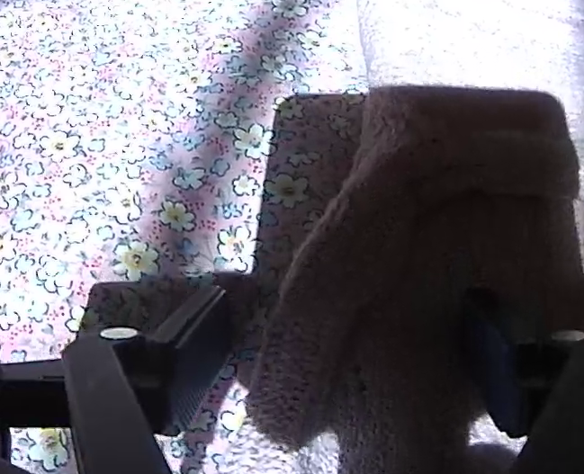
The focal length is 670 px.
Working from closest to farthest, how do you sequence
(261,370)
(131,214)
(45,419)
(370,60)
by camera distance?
(45,419)
(261,370)
(131,214)
(370,60)

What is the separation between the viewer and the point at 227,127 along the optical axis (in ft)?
0.66

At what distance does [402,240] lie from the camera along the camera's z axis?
15.7cm

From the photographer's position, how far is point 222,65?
8.48 inches

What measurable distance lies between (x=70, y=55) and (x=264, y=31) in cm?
6.8

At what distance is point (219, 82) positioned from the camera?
0.21 m

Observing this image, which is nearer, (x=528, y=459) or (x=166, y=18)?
(x=528, y=459)

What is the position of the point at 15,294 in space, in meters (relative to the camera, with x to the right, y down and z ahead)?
(-0.073, 0.017, 0.168)

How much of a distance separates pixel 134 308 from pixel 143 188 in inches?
1.47

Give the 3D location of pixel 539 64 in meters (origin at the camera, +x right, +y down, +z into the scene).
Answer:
(0.084, -0.058, 0.214)

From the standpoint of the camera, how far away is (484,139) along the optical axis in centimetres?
16.5

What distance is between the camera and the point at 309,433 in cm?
14.5

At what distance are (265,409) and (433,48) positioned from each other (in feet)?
0.44

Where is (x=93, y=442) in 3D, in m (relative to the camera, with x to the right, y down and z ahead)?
(-0.024, 0.025, 0.077)

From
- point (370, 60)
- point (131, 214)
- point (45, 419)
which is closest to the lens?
point (45, 419)

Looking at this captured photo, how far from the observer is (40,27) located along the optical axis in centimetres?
22.8

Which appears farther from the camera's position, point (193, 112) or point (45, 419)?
point (193, 112)

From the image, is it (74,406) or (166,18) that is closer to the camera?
(74,406)

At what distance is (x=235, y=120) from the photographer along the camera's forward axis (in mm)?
202

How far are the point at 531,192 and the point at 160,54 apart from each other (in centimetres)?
12.9

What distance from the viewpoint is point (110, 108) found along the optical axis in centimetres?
20.5

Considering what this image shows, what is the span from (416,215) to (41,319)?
0.10 meters

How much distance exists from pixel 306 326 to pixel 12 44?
156 millimetres
